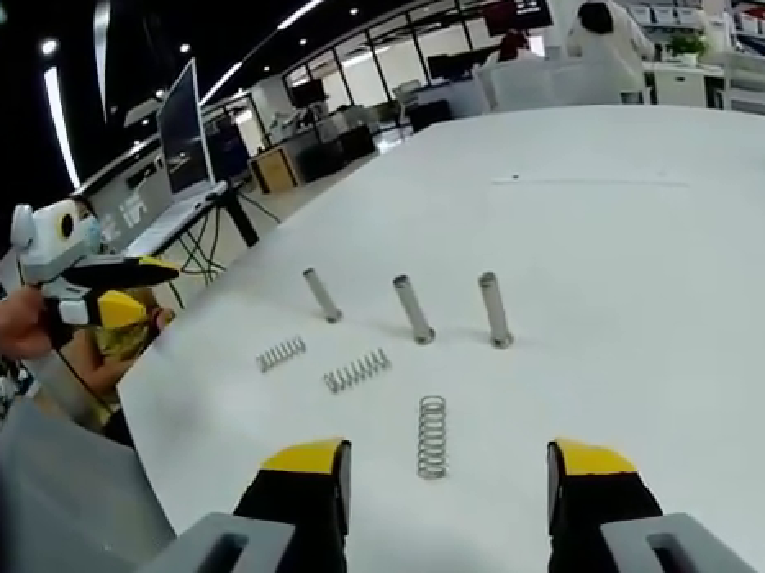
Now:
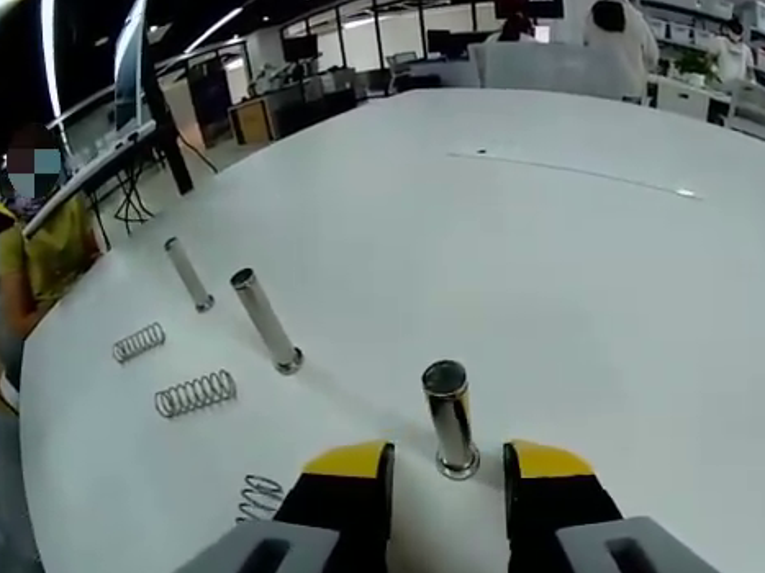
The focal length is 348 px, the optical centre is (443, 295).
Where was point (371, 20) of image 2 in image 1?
[368, 55]
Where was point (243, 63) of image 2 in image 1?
[252, 114]
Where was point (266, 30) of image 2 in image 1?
[268, 80]
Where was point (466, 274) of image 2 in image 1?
[527, 267]
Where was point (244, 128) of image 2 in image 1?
[268, 178]
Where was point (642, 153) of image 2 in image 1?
[641, 153]
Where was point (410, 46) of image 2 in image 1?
[412, 75]
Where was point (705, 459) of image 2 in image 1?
[698, 348]
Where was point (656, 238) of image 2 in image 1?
[653, 222]
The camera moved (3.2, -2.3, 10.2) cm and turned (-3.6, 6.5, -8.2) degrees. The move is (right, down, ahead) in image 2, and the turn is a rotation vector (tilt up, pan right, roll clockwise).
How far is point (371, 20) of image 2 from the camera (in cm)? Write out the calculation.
In image 1: (368, 55)
Lens distortion: too large to triangulate
Depth ≈ 448.4 cm
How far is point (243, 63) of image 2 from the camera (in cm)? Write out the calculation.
In image 1: (252, 114)
Lens distortion: too large to triangulate
Depth ≈ 426.0 cm
